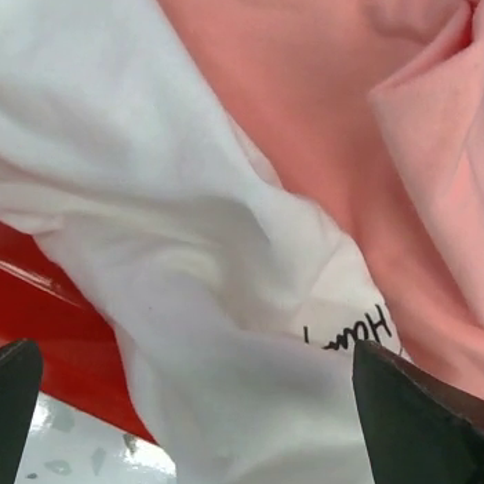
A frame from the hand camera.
the white t-shirt near column 119, row 244 offset from gripper (L/R):
Left 2.6 cm.
distance camera to the white t-shirt near column 119, row 244:
17.6 cm.
